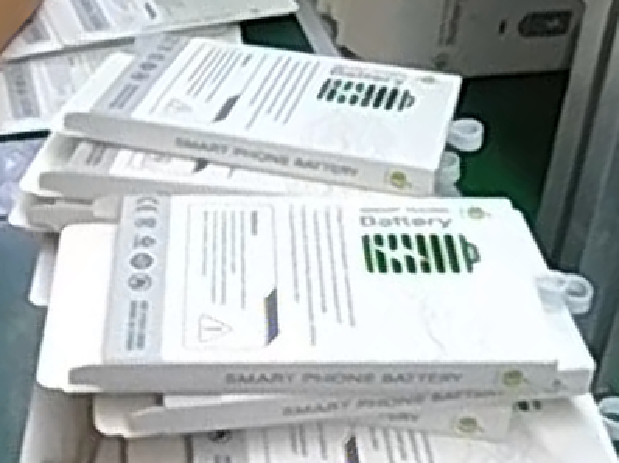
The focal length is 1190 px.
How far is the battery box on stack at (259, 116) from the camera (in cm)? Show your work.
Edges: (83, 86), (447, 144)
Physical span ~ 14.6 cm
Apparent span = sqrt((447 - 83)**2 + (144 - 86)**2) = 369 px
Distance = focal length * physical span / apparent span = 1190 * 14.6 / 369 = 47.1 cm
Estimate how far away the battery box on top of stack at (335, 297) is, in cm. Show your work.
Edges: (49, 304), (552, 311)
Physical span ~ 16.0 cm
Apparent span = sqrt((552 - 49)**2 + (311 - 304)**2) = 503 px
Distance = focal length * physical span / apparent span = 1190 * 16.0 / 503 = 37.9 cm
